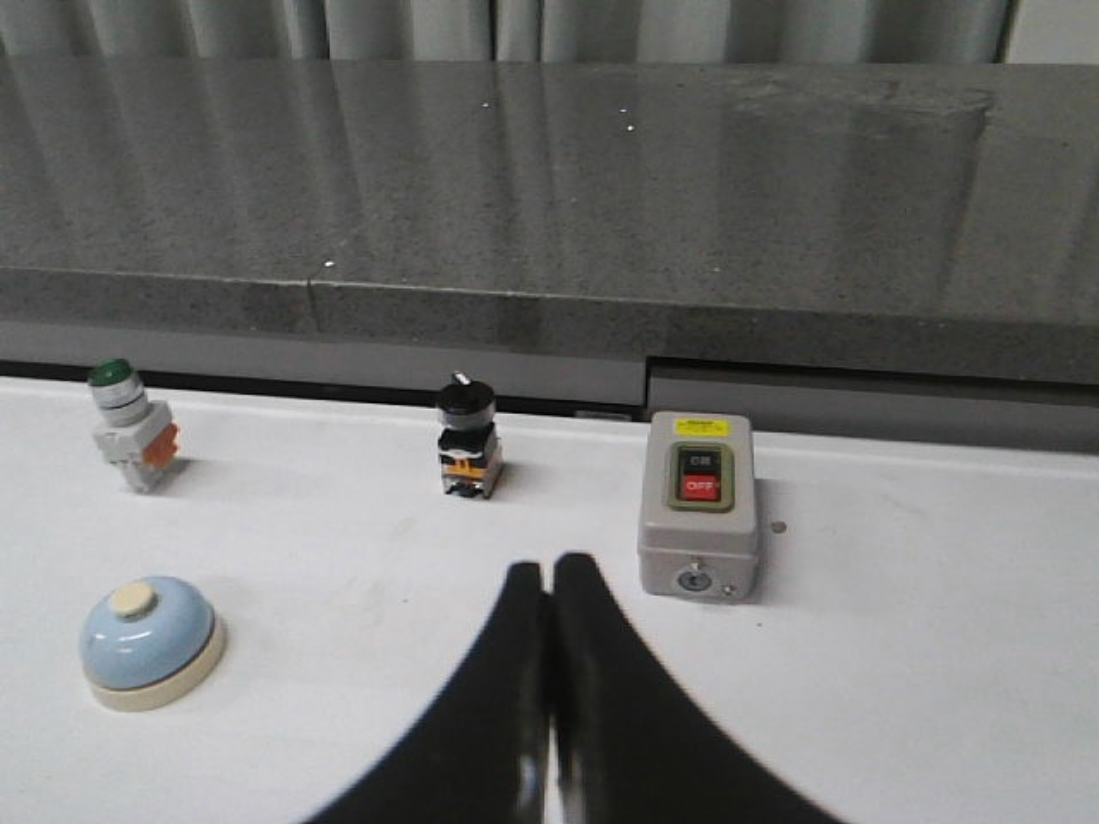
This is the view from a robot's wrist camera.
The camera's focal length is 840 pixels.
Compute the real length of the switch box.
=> 106 millimeters
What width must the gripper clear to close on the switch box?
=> 57 millimeters
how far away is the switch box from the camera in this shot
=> 415 millimeters
